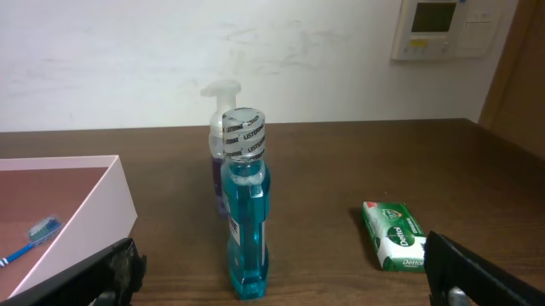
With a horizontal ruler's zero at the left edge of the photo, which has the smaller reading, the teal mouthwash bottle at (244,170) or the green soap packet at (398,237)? the teal mouthwash bottle
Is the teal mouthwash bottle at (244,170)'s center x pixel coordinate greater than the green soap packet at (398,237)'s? no
